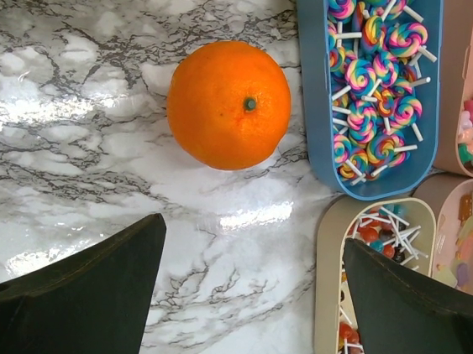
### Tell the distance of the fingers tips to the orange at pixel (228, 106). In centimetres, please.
My estimate: 7.5 centimetres.

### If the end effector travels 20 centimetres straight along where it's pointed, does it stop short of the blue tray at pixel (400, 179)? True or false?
False

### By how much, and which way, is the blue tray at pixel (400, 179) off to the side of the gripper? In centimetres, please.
It comes to 12.1 centimetres to the right.

